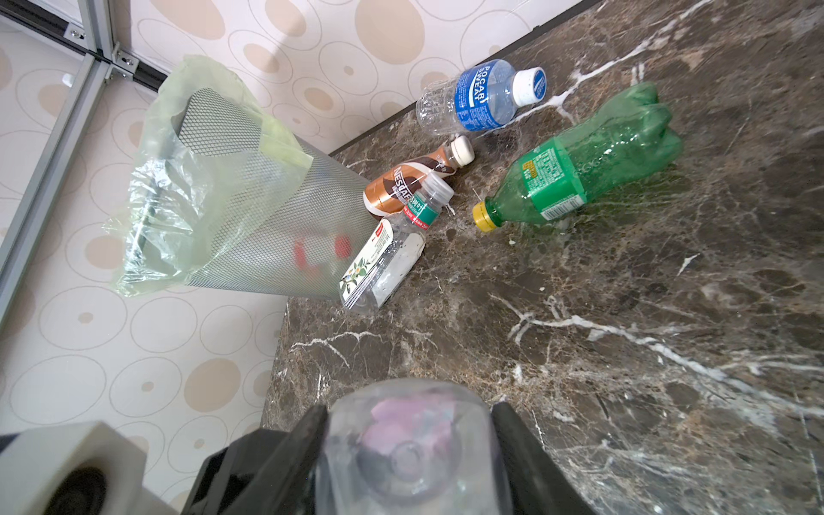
**Question:** Measure the width of the green bottle @ (x=622, y=145) from the image. Use centimeters. Tell me briefly.
**Answer:** Something like 5.6 cm.

**Question:** I need the length of the blue-labelled bottle @ (x=470, y=102). Use centimeters. Tell me briefly.
**Answer:** 15.7 cm, roughly.

**Question:** Find the distance between the blue-labelled bottle @ (x=470, y=102) and the camera. Use centimeters. Tell me briefly.
**Answer:** About 32.1 cm from the camera.

**Question:** Pick the nearer of the yellow cap and the green bottle @ (x=622, y=145). Tell me briefly.
**Answer:** The green bottle, by the look of it.

